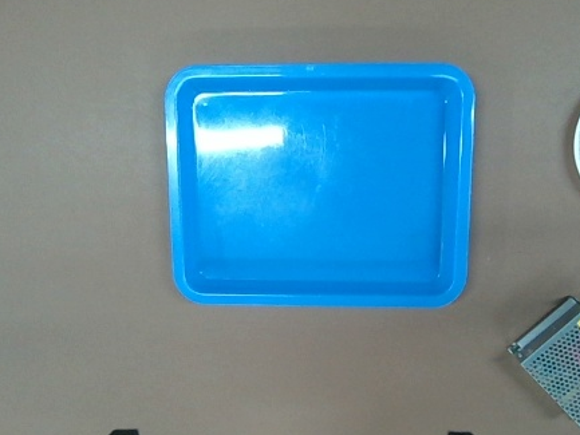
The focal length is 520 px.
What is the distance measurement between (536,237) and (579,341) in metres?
0.13

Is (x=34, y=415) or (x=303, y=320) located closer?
(x=303, y=320)

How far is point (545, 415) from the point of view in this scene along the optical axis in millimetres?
600

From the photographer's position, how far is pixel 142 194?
24.74 inches

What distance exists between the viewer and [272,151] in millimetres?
607

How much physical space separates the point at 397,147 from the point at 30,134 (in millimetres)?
427

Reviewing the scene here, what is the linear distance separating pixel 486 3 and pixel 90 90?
453mm

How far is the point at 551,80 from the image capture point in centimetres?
56.7

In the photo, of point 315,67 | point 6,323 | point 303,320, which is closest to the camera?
point 315,67

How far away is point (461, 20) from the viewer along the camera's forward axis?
22.54 inches

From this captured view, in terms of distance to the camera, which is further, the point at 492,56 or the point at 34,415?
the point at 34,415

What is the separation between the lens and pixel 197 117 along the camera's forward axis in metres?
0.61

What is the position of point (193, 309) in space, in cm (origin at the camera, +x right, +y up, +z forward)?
(-11.7, -11.3, 63.5)

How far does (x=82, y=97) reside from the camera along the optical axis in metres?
0.62

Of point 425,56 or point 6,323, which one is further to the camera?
point 6,323

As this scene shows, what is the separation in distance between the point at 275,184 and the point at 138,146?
6.48 inches

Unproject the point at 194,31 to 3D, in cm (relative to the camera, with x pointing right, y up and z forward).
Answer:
(-10.5, 20.6, 60.5)

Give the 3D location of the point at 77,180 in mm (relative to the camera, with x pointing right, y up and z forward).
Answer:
(-250, 43, 635)

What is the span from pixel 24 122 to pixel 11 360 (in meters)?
0.30

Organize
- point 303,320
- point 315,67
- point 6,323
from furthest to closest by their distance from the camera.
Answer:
point 6,323 → point 303,320 → point 315,67

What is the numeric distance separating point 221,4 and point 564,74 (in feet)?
1.26

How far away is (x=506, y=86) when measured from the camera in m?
0.57

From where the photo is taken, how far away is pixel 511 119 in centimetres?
57.6
